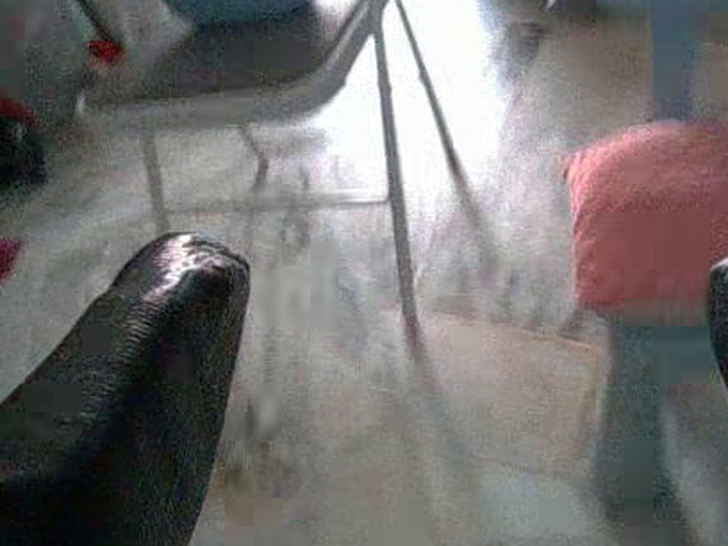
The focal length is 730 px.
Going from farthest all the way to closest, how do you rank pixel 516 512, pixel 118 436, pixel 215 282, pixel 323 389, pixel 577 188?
pixel 323 389 → pixel 516 512 → pixel 577 188 → pixel 215 282 → pixel 118 436

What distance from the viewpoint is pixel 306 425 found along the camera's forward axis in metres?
1.044

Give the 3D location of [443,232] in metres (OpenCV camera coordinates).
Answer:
(0.136, -0.067, 1.225)

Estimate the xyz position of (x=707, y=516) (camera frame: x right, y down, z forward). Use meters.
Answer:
(0.394, 0.280, 0.815)

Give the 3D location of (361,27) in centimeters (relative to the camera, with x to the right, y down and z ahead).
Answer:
(-0.3, -32.9, 97.2)

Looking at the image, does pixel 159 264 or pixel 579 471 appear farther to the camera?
pixel 579 471

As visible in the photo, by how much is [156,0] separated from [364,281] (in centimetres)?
52.6

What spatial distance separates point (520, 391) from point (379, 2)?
564mm

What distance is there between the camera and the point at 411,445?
97.1 centimetres

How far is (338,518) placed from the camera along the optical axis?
935mm

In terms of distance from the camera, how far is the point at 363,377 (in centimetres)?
107.0

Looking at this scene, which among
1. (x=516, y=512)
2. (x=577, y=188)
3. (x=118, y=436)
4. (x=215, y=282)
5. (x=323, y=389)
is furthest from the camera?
(x=323, y=389)

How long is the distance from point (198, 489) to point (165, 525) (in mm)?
11

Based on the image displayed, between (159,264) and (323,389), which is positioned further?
(323,389)

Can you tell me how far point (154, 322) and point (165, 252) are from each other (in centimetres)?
1.8

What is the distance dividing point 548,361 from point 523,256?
205mm

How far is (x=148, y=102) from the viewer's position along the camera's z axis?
93.5 centimetres

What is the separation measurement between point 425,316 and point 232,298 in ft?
3.349

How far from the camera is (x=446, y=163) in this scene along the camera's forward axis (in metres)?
1.347

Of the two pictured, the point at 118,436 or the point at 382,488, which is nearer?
the point at 118,436

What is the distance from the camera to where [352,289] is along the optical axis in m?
1.198

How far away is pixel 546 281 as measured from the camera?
1.077 meters

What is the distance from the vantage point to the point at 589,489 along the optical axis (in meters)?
0.859
